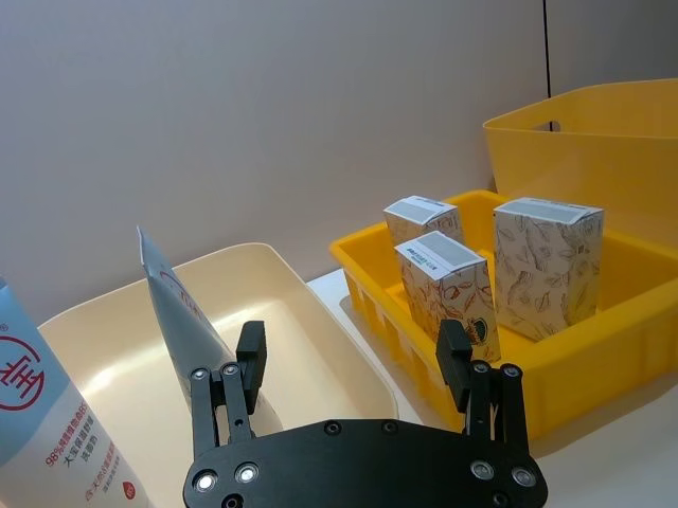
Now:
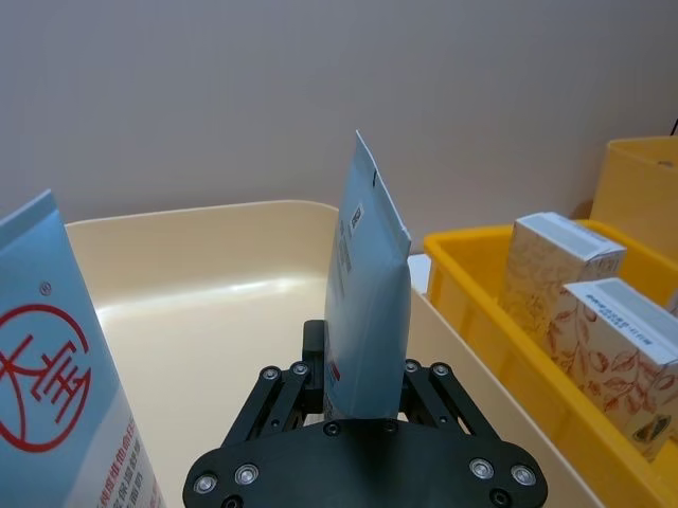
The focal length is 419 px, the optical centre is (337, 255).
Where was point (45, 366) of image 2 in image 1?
[9, 368]
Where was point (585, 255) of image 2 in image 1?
[423, 220]
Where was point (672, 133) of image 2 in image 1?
[548, 97]
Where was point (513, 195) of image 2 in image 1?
[424, 189]
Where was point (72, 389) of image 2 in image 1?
[31, 382]
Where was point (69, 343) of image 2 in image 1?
[25, 357]
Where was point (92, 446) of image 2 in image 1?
[50, 413]
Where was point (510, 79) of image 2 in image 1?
[376, 103]
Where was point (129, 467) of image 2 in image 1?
[84, 430]
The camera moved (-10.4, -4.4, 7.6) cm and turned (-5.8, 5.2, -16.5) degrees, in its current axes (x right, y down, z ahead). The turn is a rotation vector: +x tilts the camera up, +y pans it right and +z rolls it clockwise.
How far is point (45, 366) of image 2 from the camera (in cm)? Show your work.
Same point in image 1: (9, 368)
Lens distortion: small
Without the rotation = (9, 368) rotated by (5.8, -5.2, 16.5) degrees = (-67, 222)
Shift in y = 222 - 366 = -144 px
Pixels from centre = 222 - 255 = -33 px
Depth = (focal length * move down - pixels from centre * move ahead) / shift = (419 * (-4.4) - (-33) * 7.6) / (-144) = (-1843.6 - (-250.8)) / (-144) = -1592.8 / (-144) = 11.1 cm
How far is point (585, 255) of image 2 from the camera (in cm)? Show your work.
Same point in image 1: (423, 220)
Lens distortion: small
Without the rotation = (423, 220) rotated by (5.8, -5.2, 16.5) degrees = (398, 199)
Shift in x = 398 - 585 = -187 px
Pixels from centre = 398 - 337 = 61 px
Depth = (focal length * move right - pixels from centre * move ahead) / shift = (419 * (-10.4) - 61 * 7.6) / (-187) = (-4357.6 - 463.6) / (-187) = -4821.2 / (-187) = 25.8 cm
